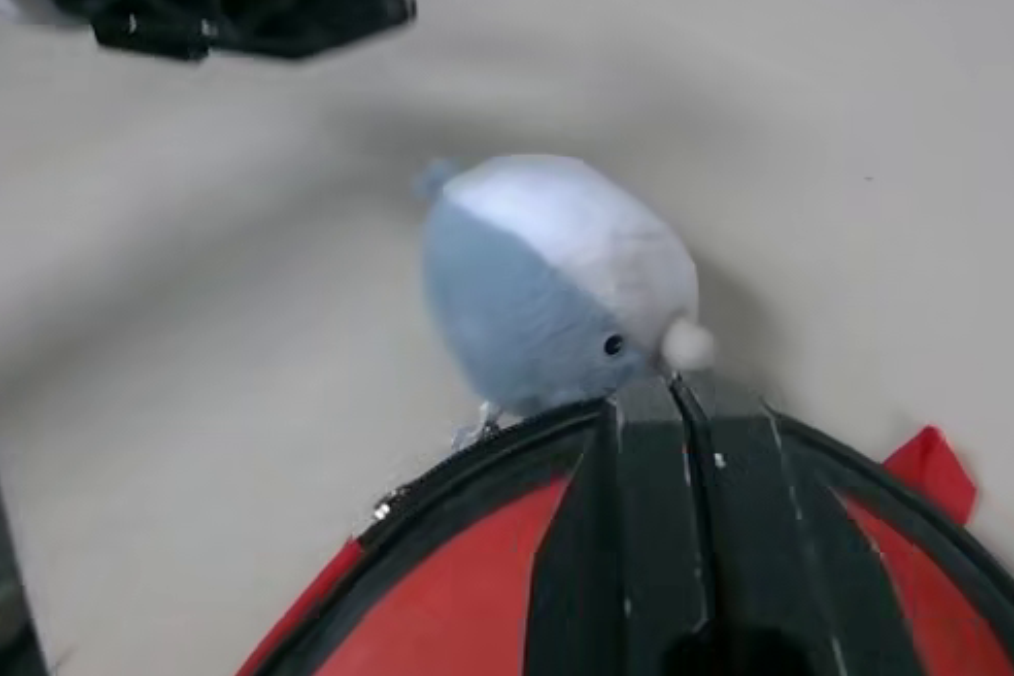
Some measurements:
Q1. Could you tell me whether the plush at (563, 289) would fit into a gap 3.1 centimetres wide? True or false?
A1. false

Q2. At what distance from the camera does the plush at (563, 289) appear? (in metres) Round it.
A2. approx. 0.19 metres

